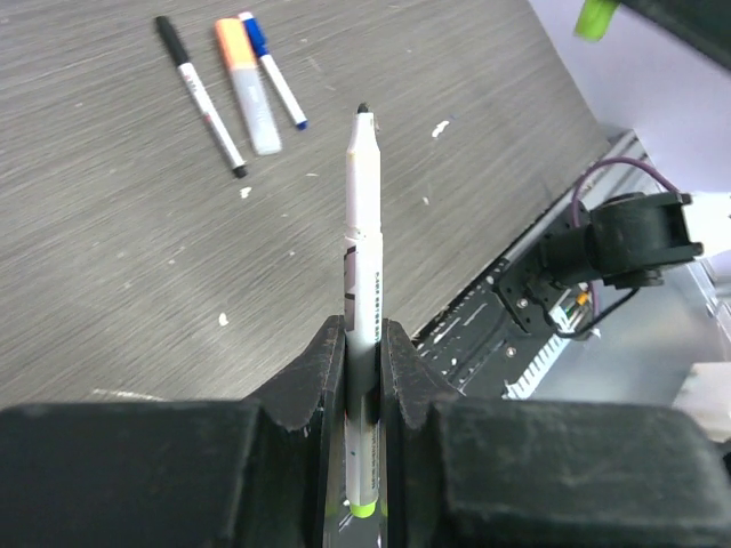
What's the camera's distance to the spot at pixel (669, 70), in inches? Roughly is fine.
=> 23in.
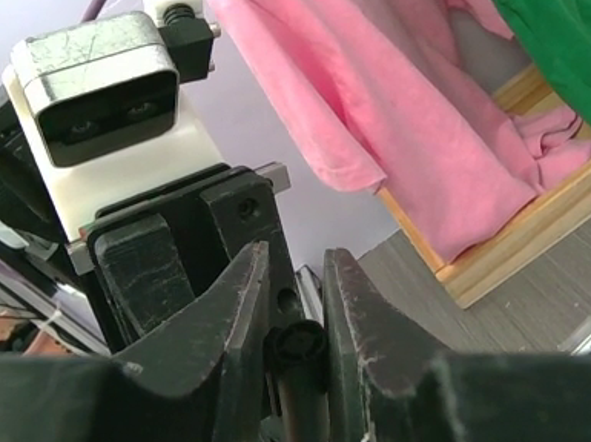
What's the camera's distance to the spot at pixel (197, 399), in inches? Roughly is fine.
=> 2in.
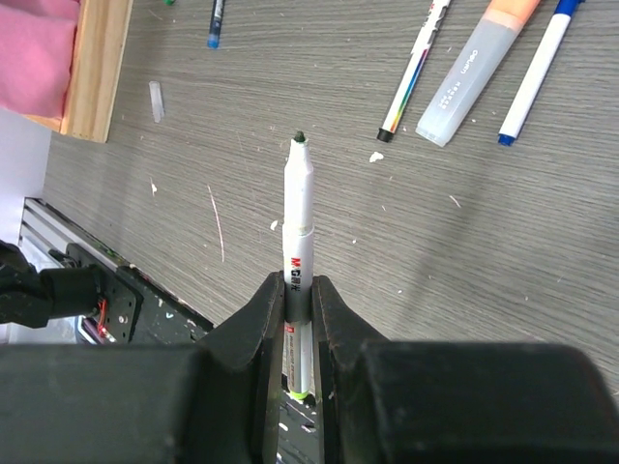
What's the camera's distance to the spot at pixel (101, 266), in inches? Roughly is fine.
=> 19in.
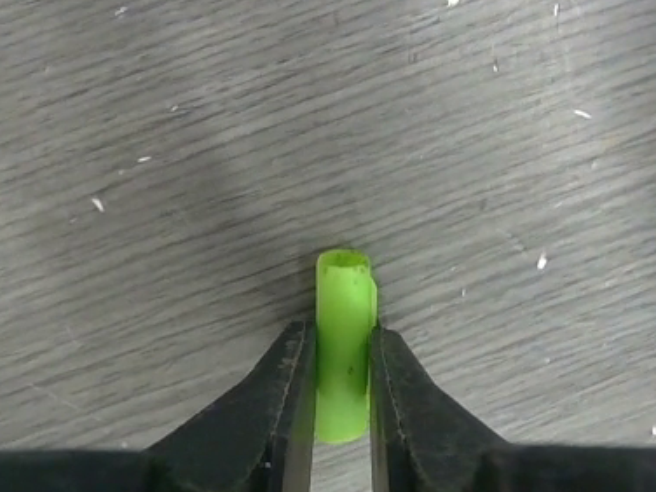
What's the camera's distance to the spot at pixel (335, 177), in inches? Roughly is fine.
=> 5in.
